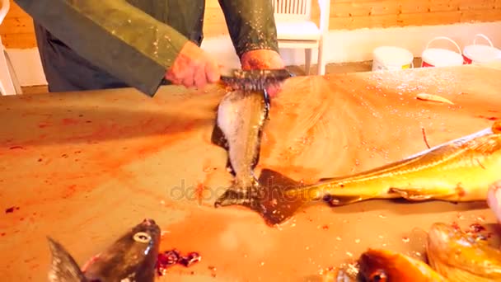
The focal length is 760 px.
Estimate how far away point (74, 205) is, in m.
2.345
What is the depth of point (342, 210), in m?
2.355
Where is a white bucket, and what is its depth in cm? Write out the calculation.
Location: (441, 55)
Edge pixels: (421, 55), (461, 55)
Span in the image = 461 − 421 = 40 px
Actual span ≈ 26.0 cm
Depth = focal length × actual span ÷ span in the image = 760 × 26.0 ÷ 40 = 494.0 cm
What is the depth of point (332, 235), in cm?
227.4
